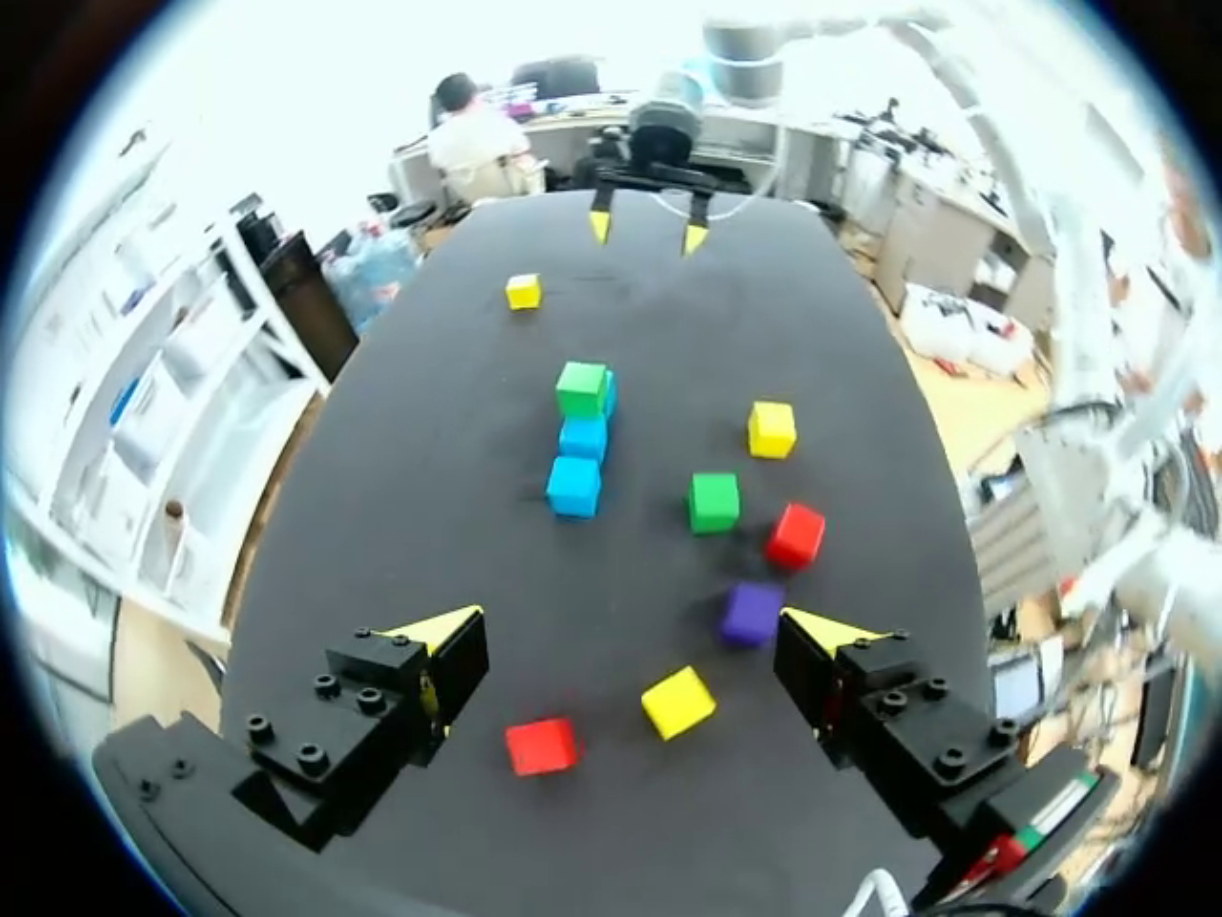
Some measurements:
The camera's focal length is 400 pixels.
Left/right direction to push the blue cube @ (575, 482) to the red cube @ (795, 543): right.
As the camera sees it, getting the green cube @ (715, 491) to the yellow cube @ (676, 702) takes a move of 0.03 metres left, 0.11 metres down and 0.07 metres back.
